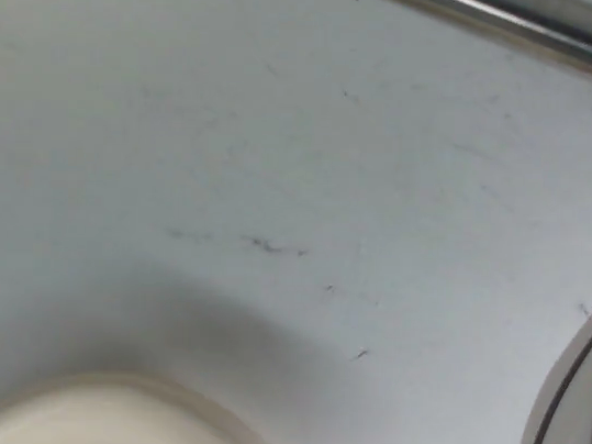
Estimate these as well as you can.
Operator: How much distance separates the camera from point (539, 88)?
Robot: approx. 23.1 centimetres
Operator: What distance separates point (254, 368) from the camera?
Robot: approx. 22.7 centimetres
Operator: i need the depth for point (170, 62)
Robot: approx. 23.6 centimetres
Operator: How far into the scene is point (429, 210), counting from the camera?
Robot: approx. 23.1 centimetres
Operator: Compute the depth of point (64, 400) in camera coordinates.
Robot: approx. 21.5 centimetres
